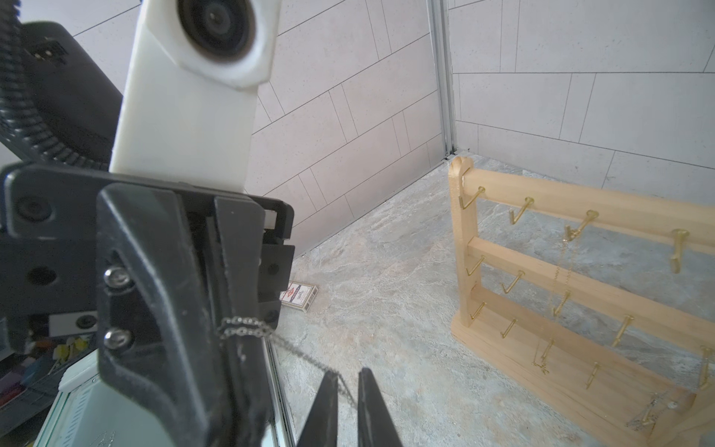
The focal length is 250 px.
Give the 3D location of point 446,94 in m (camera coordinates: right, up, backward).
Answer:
(0.291, 0.385, -0.725)

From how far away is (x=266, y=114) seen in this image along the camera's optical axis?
60.0 centimetres

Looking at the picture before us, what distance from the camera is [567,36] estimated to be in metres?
0.446

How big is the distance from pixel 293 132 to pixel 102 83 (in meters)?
0.519

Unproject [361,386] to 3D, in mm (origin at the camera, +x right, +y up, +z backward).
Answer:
(5, -46, -83)

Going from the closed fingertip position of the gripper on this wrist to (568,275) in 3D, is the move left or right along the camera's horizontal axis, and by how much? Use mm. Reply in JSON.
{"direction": "right", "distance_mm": 210}

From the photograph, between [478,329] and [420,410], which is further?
[478,329]

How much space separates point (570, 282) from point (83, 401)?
101.5 cm

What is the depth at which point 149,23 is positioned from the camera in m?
0.070

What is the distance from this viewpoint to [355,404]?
0.405 meters

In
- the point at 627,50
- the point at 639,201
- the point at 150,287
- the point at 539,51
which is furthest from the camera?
the point at 539,51

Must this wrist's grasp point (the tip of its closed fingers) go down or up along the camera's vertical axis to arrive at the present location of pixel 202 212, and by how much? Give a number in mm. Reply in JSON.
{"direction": "up", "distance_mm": 60}

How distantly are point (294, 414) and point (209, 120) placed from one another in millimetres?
468

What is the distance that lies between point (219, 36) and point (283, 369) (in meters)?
0.522

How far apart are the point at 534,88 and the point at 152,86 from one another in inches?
27.34

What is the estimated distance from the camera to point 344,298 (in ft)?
1.838

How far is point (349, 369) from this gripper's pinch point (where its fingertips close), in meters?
0.392

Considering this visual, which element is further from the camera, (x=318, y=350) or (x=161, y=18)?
(x=318, y=350)

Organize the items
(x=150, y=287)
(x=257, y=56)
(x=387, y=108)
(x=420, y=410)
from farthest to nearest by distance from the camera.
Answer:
(x=387, y=108)
(x=420, y=410)
(x=257, y=56)
(x=150, y=287)

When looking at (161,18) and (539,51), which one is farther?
(539,51)

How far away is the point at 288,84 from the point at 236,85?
581 millimetres

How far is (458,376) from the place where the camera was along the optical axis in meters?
0.378

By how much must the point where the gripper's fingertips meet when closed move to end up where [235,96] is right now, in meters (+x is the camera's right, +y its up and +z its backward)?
(-0.046, 0.105, -0.008)

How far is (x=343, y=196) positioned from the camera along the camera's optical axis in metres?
0.772

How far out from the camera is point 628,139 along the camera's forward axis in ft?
1.461

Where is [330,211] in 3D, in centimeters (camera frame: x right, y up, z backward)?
(-4.9, 7.4, -77.8)

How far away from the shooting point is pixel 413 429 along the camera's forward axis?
1.166 feet
